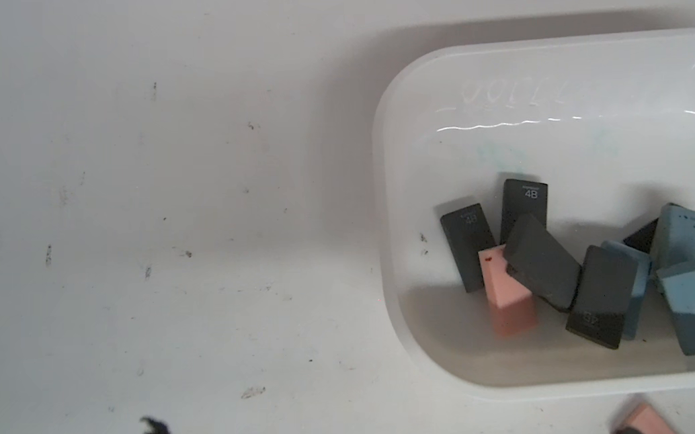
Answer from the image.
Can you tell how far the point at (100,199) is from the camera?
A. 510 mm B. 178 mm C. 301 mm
C
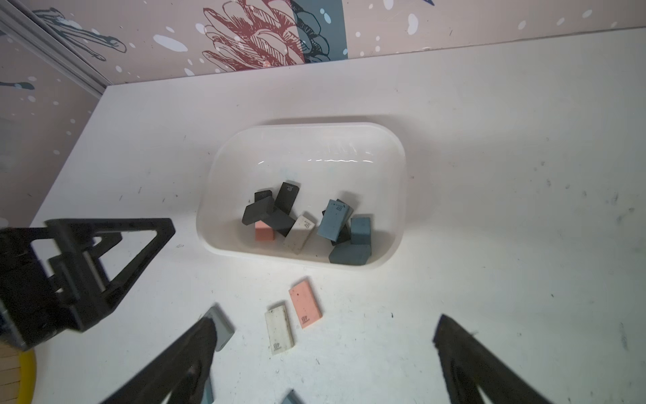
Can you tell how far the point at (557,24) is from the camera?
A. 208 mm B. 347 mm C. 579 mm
B
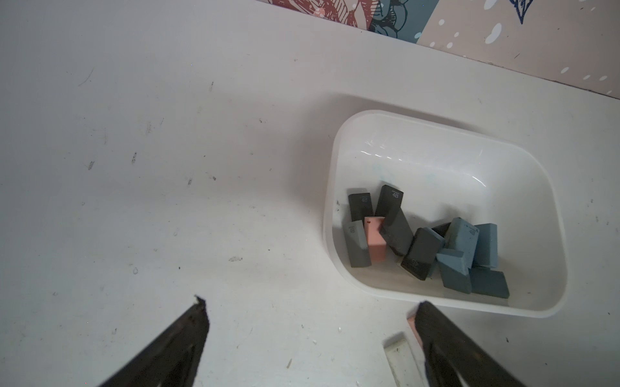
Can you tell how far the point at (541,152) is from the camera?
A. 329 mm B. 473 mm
A
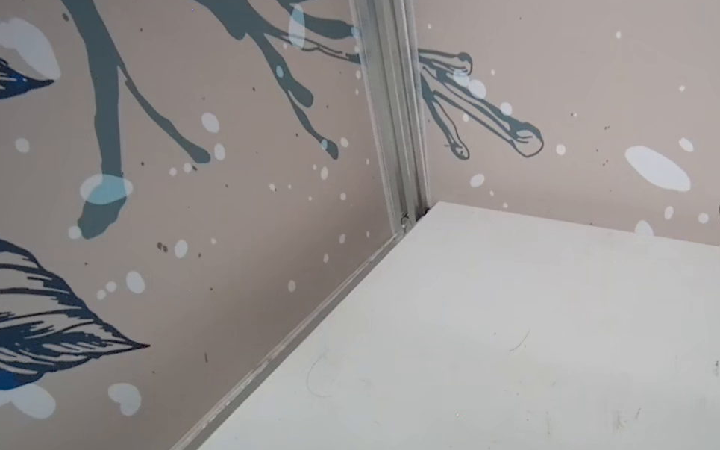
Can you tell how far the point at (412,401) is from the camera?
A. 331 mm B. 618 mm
A
